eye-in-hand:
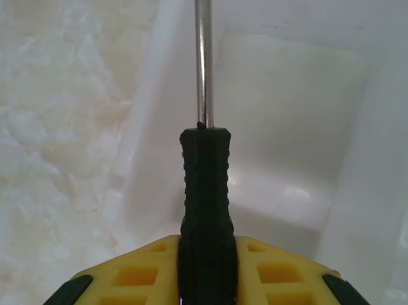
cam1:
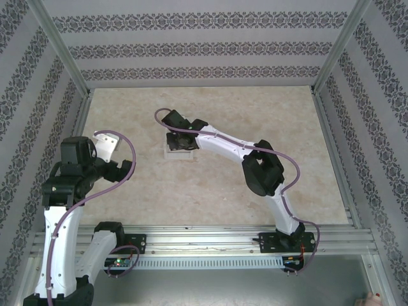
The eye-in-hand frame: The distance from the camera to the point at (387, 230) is 15.4cm.
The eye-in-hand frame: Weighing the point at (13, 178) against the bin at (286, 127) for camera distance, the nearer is the bin at (286, 127).
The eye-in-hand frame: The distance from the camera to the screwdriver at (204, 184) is 7.3cm.
